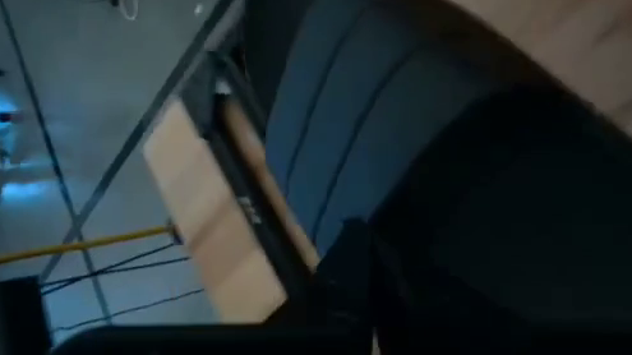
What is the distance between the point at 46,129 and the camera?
102.21 inches

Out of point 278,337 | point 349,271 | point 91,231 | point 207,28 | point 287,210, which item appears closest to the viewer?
point 278,337

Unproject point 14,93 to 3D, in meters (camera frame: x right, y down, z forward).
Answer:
(-2.062, -0.574, 2.864)

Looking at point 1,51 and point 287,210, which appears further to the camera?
point 1,51

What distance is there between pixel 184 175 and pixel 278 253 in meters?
0.16

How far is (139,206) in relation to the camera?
6.682ft

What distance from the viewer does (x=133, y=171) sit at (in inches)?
80.99

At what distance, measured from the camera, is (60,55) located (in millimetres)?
2459

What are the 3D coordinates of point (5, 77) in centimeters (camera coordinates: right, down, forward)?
(-218.1, -70.6, 294.2)

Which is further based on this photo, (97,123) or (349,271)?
(97,123)

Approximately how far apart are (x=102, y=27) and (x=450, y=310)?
2513 millimetres

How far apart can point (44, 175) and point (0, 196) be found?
0.76m

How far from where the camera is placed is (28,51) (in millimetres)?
2718

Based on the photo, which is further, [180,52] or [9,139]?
[9,139]

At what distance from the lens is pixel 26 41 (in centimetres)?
272.5

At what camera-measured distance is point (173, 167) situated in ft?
1.48

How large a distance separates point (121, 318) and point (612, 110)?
239.1 cm

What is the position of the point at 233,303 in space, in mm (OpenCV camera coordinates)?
(-80, 121, 402)

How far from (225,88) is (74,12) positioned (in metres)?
2.45

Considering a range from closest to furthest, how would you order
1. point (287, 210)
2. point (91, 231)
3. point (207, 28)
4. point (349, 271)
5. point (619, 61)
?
point (349, 271), point (619, 61), point (287, 210), point (207, 28), point (91, 231)

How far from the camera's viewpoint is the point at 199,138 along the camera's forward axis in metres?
0.41

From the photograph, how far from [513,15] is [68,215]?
275.1 centimetres

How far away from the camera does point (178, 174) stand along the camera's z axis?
448 millimetres
